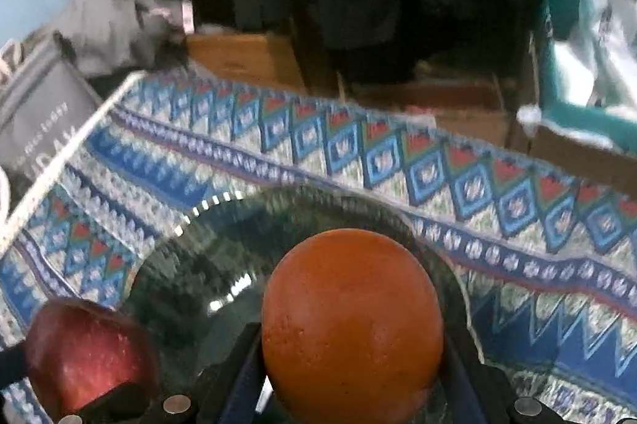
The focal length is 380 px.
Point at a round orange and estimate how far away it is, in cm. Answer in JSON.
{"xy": [351, 332], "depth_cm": 9.1}
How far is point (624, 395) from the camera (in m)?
0.169
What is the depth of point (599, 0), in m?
0.284
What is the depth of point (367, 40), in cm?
45.1
